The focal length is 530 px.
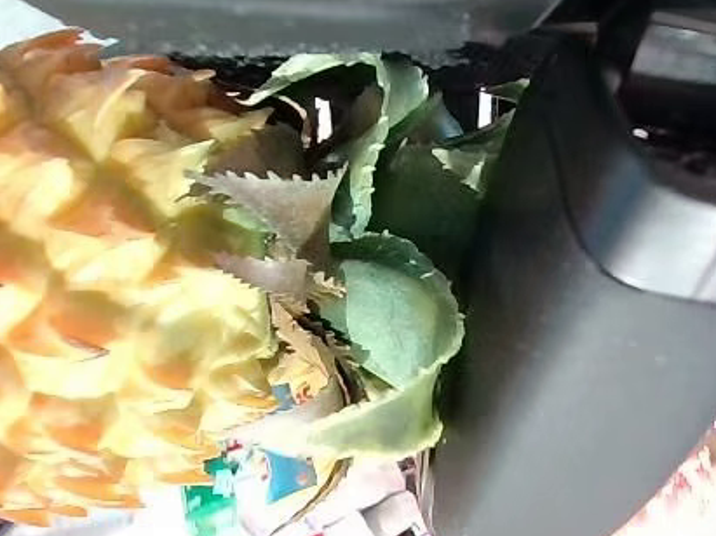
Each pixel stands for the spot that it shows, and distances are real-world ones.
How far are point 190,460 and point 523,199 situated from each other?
8.2 centimetres

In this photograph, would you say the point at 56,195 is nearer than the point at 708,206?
No

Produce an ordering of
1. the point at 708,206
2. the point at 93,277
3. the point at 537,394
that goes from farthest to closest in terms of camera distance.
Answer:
the point at 93,277 > the point at 537,394 > the point at 708,206

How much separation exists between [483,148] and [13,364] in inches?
3.35

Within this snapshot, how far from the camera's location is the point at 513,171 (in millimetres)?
62

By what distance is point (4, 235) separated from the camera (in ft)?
0.289

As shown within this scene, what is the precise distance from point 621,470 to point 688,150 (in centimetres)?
4.5

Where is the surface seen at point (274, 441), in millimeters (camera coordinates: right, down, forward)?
(-14, 29, 92)

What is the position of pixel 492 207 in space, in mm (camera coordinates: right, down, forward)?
(18, -8, 68)

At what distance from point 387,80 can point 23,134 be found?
5.9 centimetres

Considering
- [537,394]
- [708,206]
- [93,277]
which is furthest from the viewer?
[93,277]

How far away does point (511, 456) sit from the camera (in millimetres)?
74

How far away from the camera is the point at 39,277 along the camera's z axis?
88 mm

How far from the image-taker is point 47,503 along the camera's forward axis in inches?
4.27

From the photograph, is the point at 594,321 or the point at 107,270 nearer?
the point at 594,321

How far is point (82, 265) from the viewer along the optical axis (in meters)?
0.088

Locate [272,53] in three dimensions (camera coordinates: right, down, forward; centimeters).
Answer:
(-1.0, -2.4, 5.9)

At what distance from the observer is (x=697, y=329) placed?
52mm

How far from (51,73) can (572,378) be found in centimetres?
9.8

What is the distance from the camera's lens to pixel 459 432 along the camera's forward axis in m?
0.081

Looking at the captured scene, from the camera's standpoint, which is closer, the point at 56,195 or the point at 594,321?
the point at 594,321

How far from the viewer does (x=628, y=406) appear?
0.203ft

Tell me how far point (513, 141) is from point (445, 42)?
0.015 meters
